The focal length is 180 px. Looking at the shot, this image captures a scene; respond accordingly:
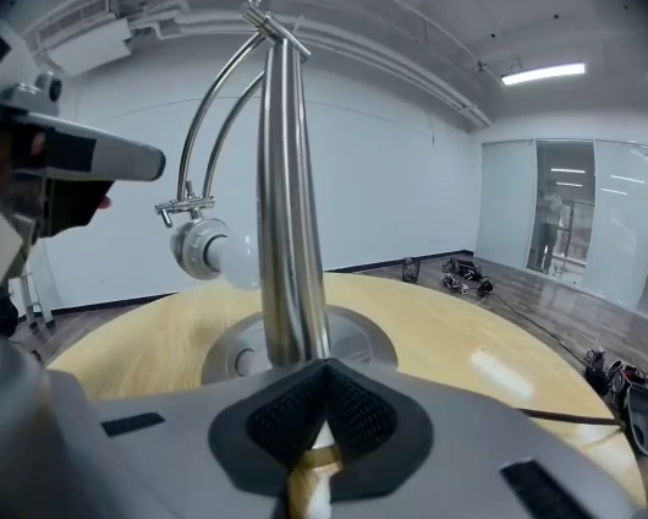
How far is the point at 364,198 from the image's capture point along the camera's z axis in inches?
93.34

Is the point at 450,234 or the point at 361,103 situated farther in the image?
the point at 450,234

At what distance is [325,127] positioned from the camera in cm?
198.9

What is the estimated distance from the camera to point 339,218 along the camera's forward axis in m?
2.31

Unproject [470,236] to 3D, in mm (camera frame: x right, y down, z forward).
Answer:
(3133, -521, 3363)

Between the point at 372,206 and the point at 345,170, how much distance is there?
595mm

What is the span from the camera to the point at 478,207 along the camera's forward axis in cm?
331.4

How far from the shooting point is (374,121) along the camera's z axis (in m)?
2.17

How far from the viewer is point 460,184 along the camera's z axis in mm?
2962

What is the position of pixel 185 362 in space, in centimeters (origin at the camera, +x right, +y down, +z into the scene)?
(-13.4, 9.8, 13.7)

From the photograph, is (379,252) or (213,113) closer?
(213,113)

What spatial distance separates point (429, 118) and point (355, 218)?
231.7cm

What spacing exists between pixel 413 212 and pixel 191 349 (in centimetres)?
309.3

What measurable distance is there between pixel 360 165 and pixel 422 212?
131.8 centimetres

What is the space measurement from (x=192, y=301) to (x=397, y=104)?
11.073 ft

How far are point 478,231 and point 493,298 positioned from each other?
2.33m

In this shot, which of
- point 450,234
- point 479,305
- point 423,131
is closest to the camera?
point 479,305

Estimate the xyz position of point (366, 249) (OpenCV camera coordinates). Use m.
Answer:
(0.588, -0.148, 2.537)

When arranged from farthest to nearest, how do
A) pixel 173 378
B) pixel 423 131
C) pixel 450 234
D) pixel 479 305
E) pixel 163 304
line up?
pixel 450 234
pixel 423 131
pixel 479 305
pixel 163 304
pixel 173 378

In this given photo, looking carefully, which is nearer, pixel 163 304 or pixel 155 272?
pixel 163 304

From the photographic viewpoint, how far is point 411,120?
2.36 meters

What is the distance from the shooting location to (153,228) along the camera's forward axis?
1.56 metres

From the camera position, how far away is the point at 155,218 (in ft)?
5.09
